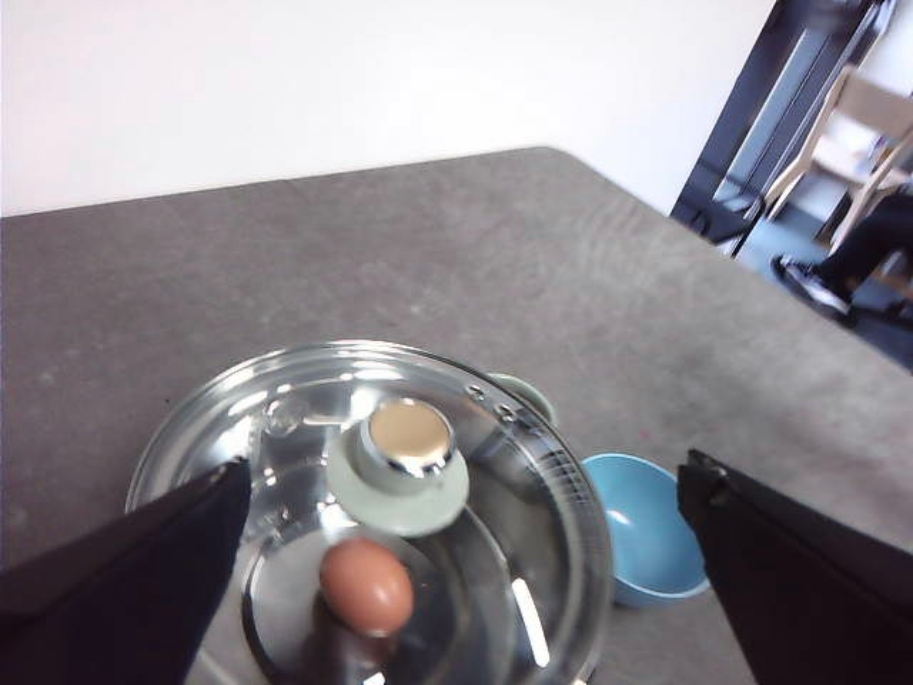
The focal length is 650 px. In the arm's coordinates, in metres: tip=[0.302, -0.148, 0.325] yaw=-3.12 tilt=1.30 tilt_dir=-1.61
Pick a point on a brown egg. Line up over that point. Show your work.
Brown egg: at (365, 585)
Where the gripper would land: below the picture
Offset right in the picture ≈ -0.004 m
Offset up in the picture ≈ 0.117 m
Picture right, in the arm's axes = (cos(yaw), sin(yaw)) = (cos(-3.12), sin(-3.12)) = (-1.000, -0.022)
Picture up, in the arm's axes = (-sin(yaw), cos(yaw)) = (0.022, -1.000)
Move = offset right * picture right + offset up * picture up = -0.004 * (-1.000, -0.022) + 0.117 * (0.022, -1.000) = (0.007, -0.117) m
New position = tip + move = (0.302, -0.148) + (0.007, -0.117) = (0.309, -0.265) m
Length of the move = sqrt(0.007^2 + (-0.117)^2) = 0.117 m
Lined up before moving (within 0.02 m)? 0.117 >= 0.02, so no
